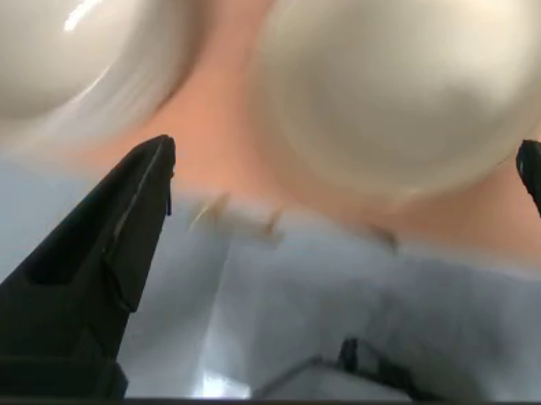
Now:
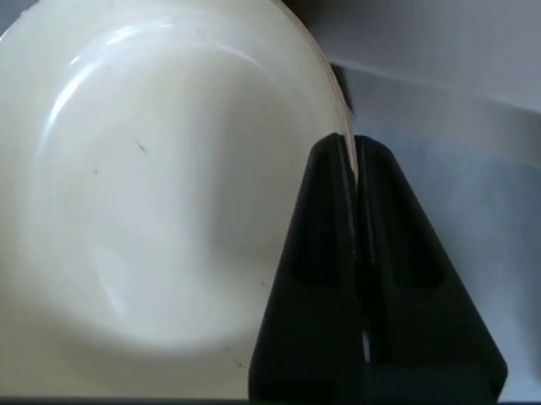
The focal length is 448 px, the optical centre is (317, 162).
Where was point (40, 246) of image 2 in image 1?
out of view
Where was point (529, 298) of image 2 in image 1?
out of view
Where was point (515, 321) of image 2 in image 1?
out of view
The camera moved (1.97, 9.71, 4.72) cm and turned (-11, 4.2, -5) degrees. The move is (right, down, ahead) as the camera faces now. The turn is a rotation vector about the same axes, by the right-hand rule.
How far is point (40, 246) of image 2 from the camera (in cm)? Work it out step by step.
Same point in image 1: out of view, so can't triangulate
Depth ≈ 17.6 cm
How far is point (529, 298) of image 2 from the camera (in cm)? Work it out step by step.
Same point in image 1: out of view, so can't triangulate
Depth ≈ 81.0 cm
